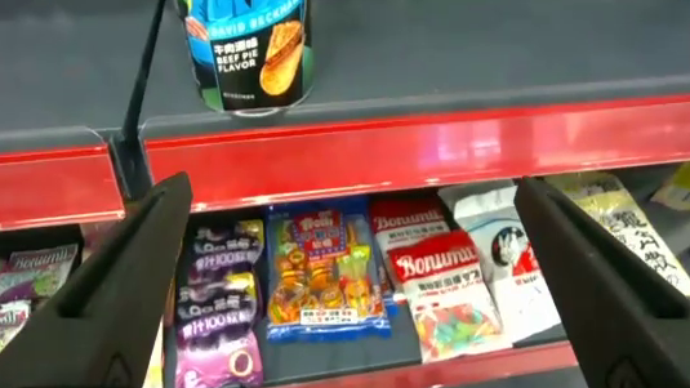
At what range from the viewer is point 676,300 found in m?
0.09

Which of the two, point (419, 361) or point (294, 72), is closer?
point (294, 72)

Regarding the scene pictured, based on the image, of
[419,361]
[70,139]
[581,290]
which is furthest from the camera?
[419,361]

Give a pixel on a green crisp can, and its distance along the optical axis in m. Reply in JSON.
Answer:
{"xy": [245, 34], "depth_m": 0.184}

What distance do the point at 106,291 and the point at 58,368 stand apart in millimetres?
19

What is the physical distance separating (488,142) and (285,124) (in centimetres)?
10.9

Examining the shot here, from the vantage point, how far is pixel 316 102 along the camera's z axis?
22.1 cm

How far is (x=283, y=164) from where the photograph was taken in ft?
0.71

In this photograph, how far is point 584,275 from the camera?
96mm

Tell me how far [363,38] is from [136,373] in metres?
0.24

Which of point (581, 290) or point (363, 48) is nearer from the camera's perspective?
point (581, 290)

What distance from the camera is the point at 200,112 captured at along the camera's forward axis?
21.1cm

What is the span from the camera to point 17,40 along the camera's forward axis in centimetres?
26.0

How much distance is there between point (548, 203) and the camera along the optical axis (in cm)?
11.5

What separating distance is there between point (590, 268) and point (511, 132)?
0.492 feet

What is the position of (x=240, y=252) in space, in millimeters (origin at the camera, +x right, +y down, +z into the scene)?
(-152, 84, 601)

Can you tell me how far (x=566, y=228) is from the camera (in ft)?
0.35

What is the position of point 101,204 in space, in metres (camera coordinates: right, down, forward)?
(-0.125, 0.005, 0.208)
